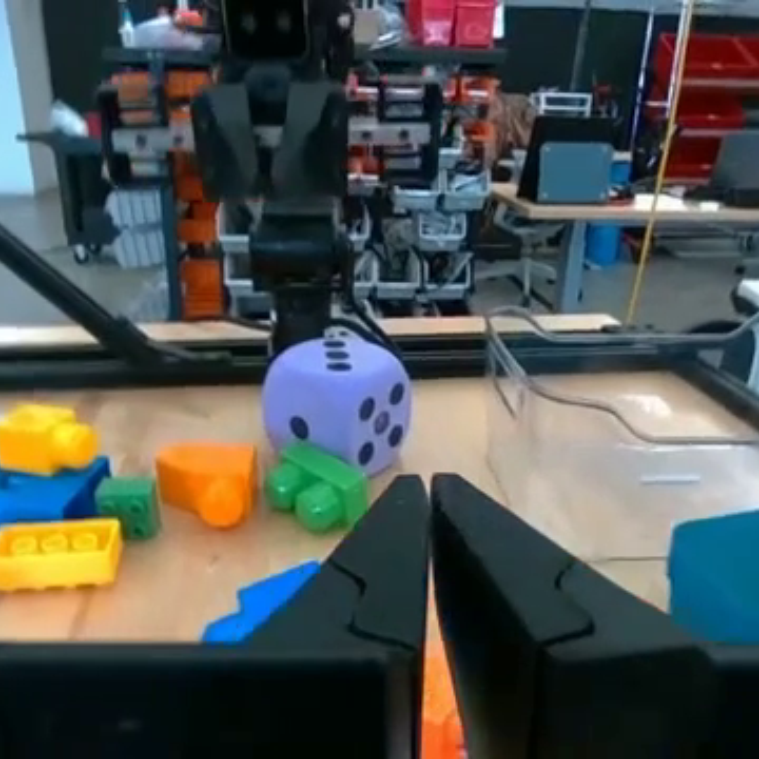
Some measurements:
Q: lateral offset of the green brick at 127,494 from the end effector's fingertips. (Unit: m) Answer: Left: 0.145 m.
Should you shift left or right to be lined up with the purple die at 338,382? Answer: Left.
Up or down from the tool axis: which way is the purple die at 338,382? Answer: Down.
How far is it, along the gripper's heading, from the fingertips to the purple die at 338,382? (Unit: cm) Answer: 31.7 cm.
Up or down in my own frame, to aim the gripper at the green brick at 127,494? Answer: Down.
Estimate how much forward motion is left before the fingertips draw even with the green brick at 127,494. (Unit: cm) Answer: 25.0 cm.
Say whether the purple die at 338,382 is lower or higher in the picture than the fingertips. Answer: Higher.
